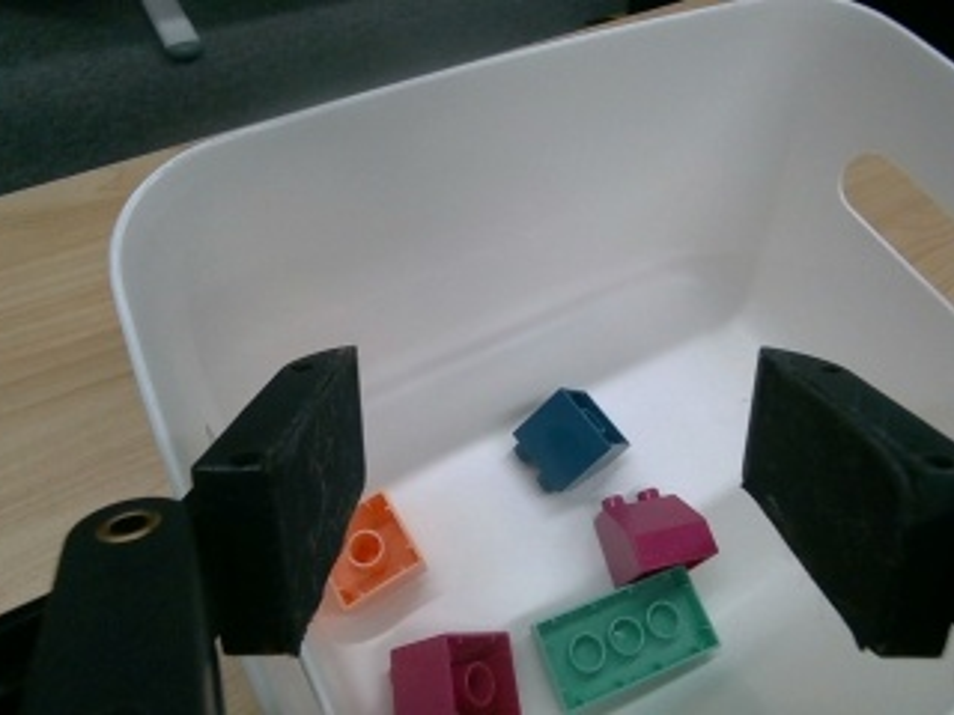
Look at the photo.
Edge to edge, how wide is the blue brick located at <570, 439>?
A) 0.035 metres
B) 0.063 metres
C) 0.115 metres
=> A) 0.035 metres
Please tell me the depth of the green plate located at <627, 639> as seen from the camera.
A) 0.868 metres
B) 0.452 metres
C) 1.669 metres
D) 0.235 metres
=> D) 0.235 metres
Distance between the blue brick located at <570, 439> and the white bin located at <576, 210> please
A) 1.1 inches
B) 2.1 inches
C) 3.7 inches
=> C) 3.7 inches
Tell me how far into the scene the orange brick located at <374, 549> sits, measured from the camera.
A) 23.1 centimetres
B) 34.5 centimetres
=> A) 23.1 centimetres
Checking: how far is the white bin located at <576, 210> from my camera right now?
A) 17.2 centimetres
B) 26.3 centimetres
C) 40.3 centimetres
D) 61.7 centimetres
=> B) 26.3 centimetres
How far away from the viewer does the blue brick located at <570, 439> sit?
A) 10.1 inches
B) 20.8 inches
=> A) 10.1 inches
